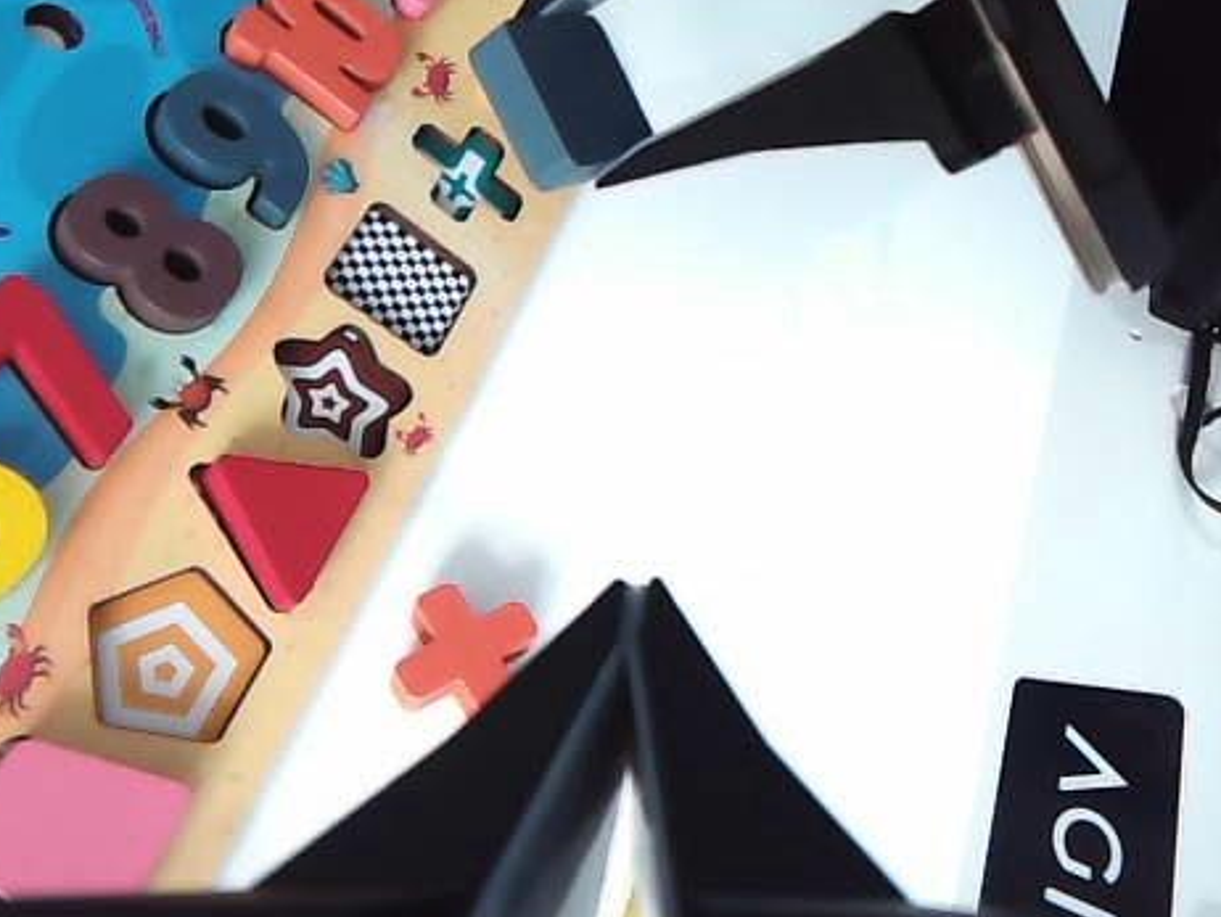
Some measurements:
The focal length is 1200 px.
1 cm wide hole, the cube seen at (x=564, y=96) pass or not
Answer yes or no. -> No
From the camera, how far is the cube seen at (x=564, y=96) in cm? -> 21
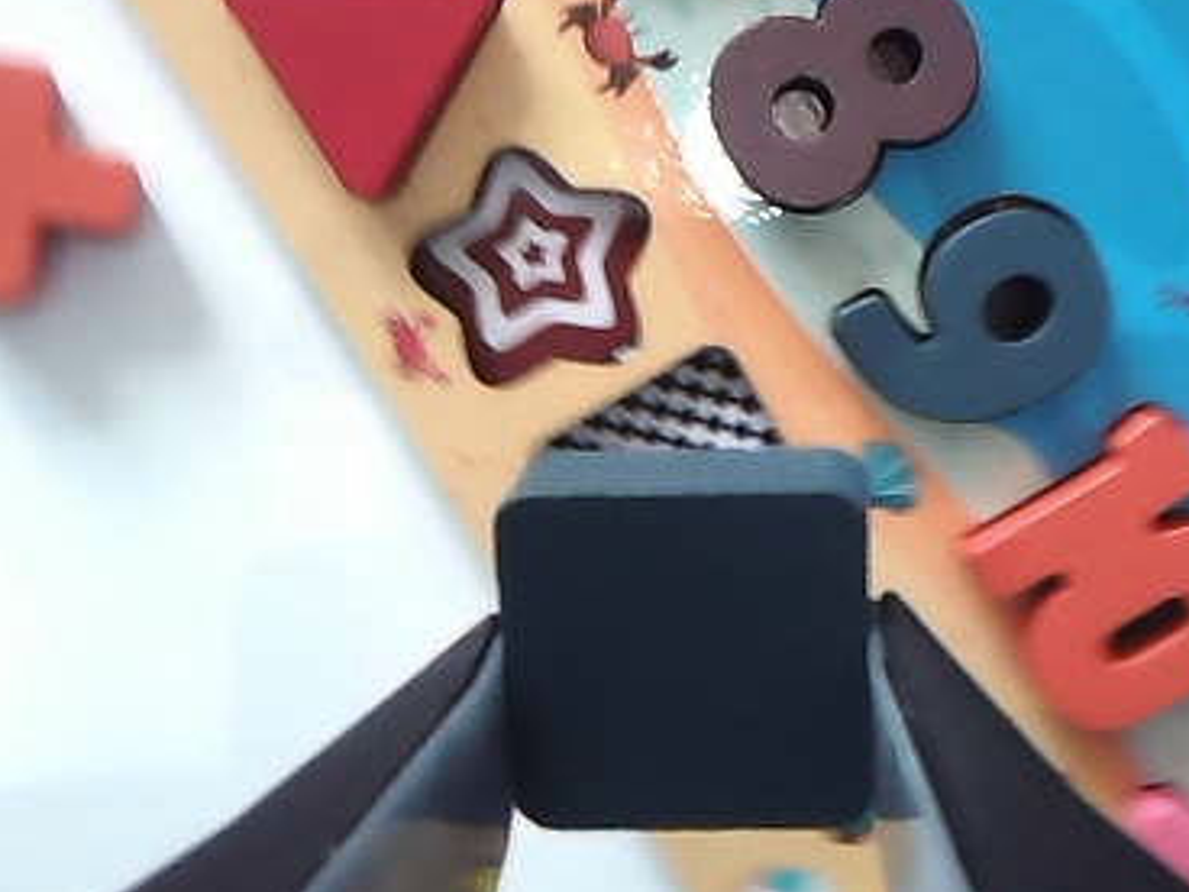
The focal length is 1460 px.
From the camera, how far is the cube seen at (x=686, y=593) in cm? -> 11
